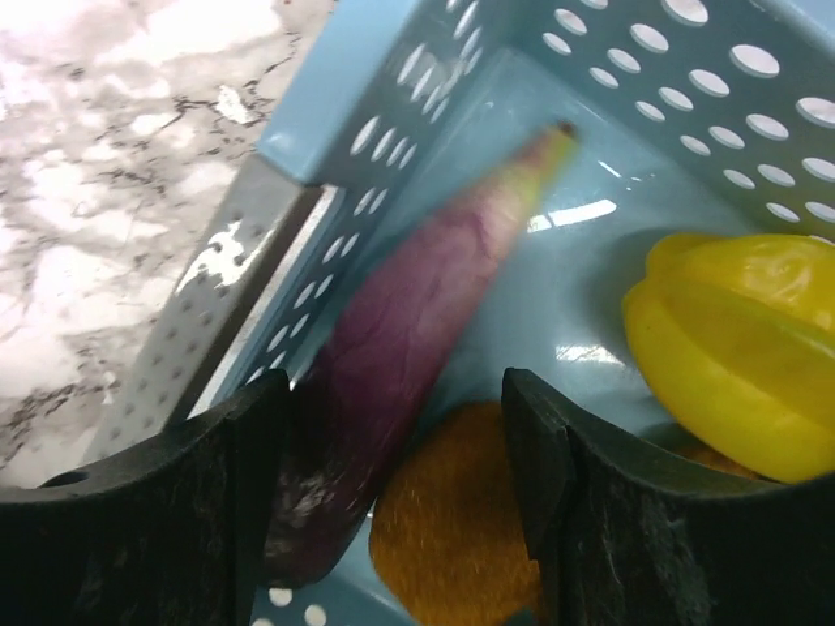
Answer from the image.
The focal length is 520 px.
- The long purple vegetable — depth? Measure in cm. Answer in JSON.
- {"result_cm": 13.8}
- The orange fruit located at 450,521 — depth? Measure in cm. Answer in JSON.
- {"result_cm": 13.9}
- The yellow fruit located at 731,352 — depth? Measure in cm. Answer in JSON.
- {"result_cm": 12.4}
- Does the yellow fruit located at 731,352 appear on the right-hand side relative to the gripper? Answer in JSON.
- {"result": true}
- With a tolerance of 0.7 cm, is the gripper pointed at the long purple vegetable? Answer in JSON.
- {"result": false}
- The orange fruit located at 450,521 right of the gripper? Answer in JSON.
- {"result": true}
